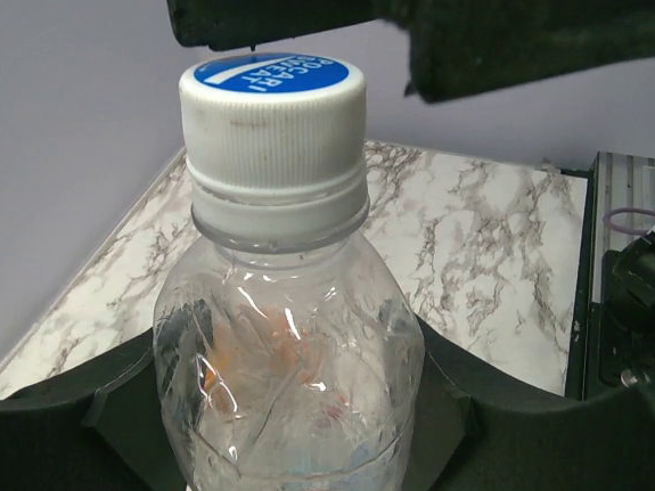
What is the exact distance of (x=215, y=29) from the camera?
0.071m

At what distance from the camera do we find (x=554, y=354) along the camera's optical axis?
549 millimetres

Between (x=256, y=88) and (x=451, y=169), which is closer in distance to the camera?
(x=256, y=88)

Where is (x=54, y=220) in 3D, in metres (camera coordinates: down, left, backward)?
(-0.038, 0.413, -0.660)

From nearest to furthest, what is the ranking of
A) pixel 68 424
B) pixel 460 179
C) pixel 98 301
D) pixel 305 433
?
pixel 68 424 → pixel 305 433 → pixel 98 301 → pixel 460 179

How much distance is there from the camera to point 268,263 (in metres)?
0.080

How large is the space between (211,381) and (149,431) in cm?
2.3

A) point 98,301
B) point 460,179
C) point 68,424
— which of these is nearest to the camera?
point 68,424

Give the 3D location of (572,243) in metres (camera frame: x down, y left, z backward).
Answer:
(-0.003, -0.354, -0.650)

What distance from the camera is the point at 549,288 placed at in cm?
60.7

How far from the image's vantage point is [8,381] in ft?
1.971

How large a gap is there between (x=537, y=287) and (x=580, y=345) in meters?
0.092

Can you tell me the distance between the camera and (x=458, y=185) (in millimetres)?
744

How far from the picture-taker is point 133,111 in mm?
760

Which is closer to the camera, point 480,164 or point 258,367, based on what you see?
point 258,367

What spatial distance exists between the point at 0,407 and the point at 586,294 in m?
0.662

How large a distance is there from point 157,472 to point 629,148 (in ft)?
2.759

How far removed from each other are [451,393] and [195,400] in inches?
1.88

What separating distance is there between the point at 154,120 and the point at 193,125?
2.730 feet

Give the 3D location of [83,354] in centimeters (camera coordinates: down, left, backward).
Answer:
(15.4, 34.4, -61.5)

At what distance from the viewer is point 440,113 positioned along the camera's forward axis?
793mm

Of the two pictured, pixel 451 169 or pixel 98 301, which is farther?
pixel 451 169

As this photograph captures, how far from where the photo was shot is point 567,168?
0.777 meters
